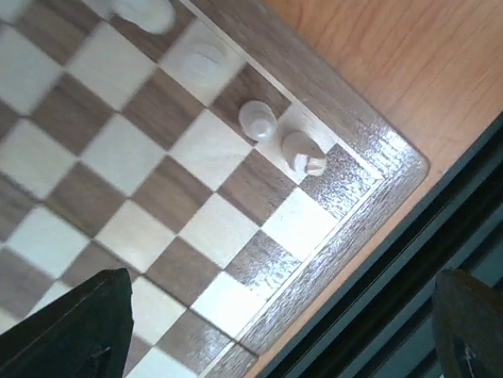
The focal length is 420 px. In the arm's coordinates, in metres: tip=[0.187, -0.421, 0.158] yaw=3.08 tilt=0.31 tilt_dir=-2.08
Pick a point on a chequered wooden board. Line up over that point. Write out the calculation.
Chequered wooden board: pixel (90, 161)
Spot straight below the gripper: (251, 175)
Error right in the image: about -0.079 m
Error up in the image: about 0.010 m
Image right, in the arm's axes = (cos(yaw), sin(yaw)) = (cos(3.08), sin(3.08)) = (-0.998, 0.062)
Image up, in the arm's axes = (-sin(yaw), cos(yaw)) = (-0.062, -0.998)
Move = error right * image right + error up * image up = -0.079 * (-0.998, 0.062) + 0.010 * (-0.062, -0.998) = (0.078, -0.015) m
Target = tip + move = (0.187, -0.421) + (0.078, -0.015) = (0.265, -0.436) m
Distance to move = sqrt(0.078^2 + (-0.015)^2) = 0.079 m
Lined up before moving (within 0.02 m)? 0.079 >= 0.02, so no
